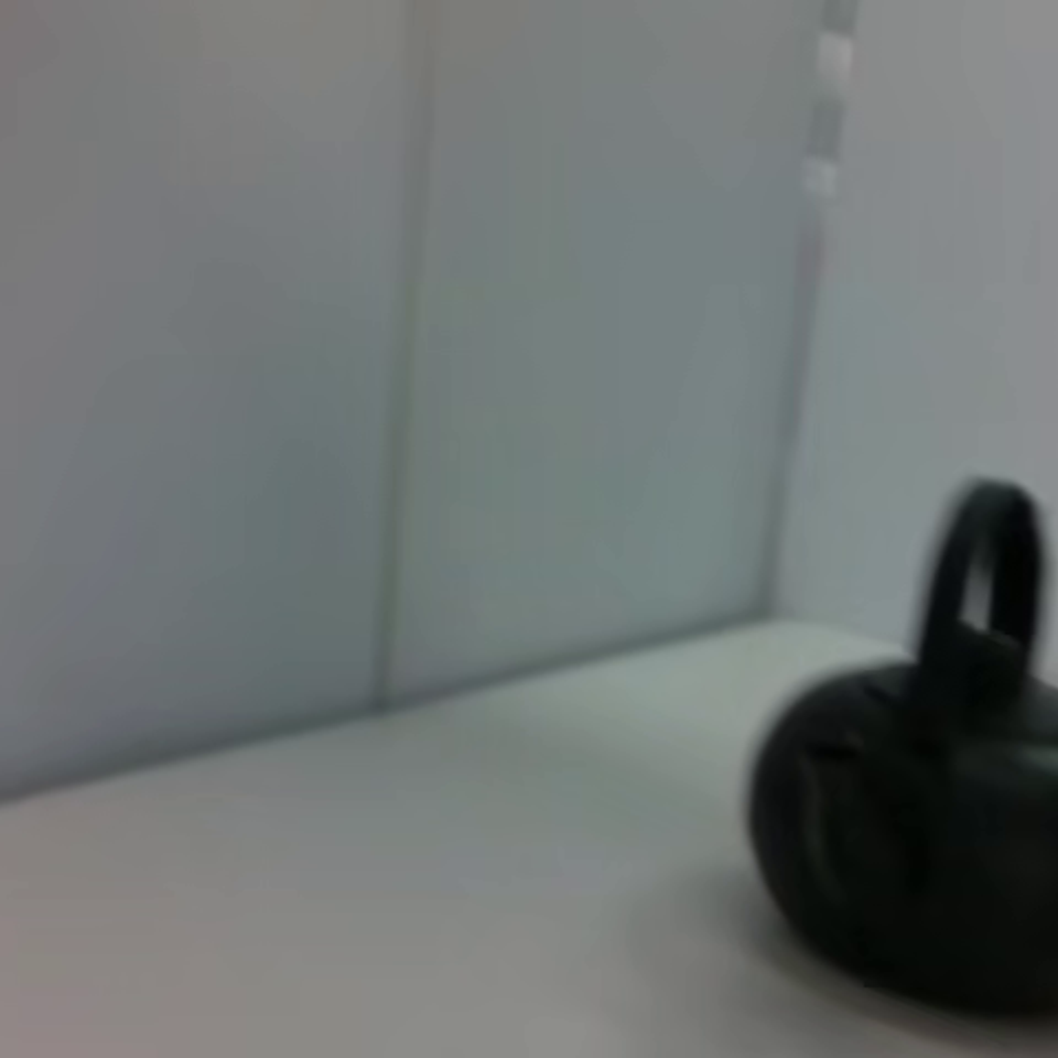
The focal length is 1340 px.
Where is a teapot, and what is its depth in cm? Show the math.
Location: (951, 862)
Edge pixels: (946, 523), (946, 1008)
Apparent size = 1008 - 523 = 485 px
True size ~ 14.7 cm
Distance = focal length * true size / apparent size = 1340 * 14.7 / 485 = 40.6 cm
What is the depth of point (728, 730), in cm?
67.7
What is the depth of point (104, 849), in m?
0.47
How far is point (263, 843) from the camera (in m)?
0.49
